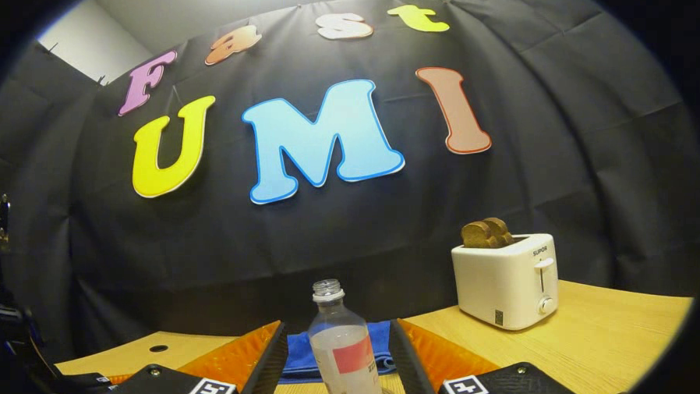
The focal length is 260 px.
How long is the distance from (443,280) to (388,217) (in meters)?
0.212

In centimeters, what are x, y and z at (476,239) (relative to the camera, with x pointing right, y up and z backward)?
(24.4, -8.6, -43.1)

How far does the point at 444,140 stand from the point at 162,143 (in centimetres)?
81.8

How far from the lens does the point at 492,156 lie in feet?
1.852

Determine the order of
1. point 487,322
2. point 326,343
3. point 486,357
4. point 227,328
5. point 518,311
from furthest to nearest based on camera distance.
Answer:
1. point 227,328
2. point 487,322
3. point 518,311
4. point 486,357
5. point 326,343

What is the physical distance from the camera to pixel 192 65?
69.4 cm

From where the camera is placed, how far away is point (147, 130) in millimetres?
614

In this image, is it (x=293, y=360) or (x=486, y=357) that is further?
(x=293, y=360)

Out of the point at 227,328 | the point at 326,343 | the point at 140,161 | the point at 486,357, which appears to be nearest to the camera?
the point at 326,343

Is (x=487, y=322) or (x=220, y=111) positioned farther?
(x=220, y=111)

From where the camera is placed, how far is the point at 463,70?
62.2 centimetres

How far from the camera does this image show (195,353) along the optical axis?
15.81 inches

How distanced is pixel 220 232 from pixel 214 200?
95mm

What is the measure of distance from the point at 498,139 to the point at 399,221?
1.243ft

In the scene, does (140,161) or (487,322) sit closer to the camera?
(487,322)

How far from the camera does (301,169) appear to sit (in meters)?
0.574

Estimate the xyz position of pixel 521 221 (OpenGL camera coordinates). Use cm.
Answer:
(44.1, -5.9, -52.8)

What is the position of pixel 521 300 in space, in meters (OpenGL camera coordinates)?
(0.276, -0.176, -0.295)

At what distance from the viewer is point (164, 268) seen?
1.792 feet

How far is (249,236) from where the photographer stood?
0.555 meters

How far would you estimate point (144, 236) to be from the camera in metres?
0.564

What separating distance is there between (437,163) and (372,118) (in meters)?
0.198

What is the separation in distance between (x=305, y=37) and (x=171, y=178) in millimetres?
675
